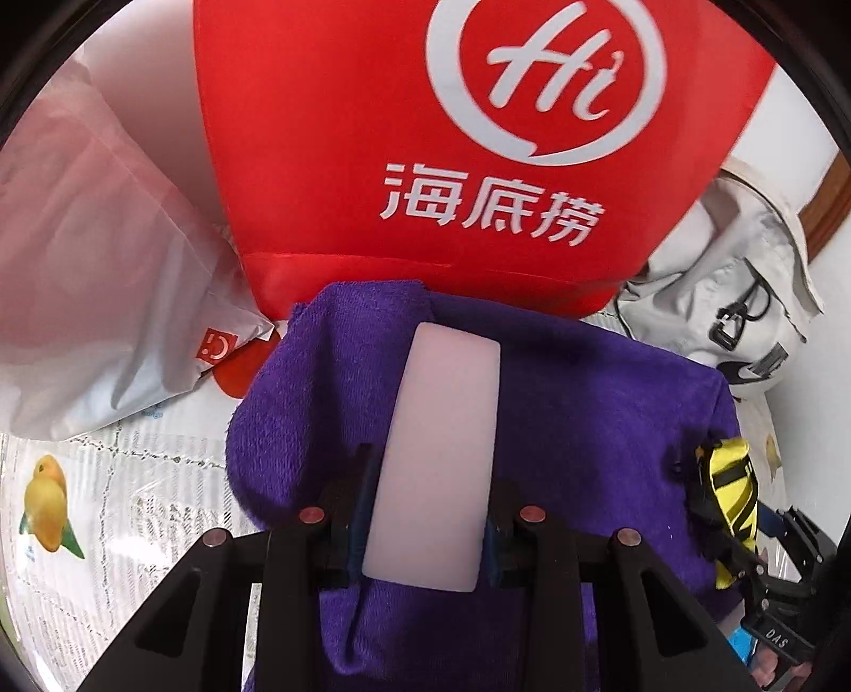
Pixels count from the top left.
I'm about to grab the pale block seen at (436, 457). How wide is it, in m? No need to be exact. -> approx. 0.03 metres
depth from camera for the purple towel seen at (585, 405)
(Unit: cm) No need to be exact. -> approx. 19 centimetres
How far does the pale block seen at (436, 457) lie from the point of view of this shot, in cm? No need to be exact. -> approx. 9 centimetres
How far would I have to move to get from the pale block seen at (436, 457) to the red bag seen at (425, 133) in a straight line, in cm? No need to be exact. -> approx. 10 centimetres
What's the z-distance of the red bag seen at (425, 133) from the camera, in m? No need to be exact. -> approx. 0.09 metres
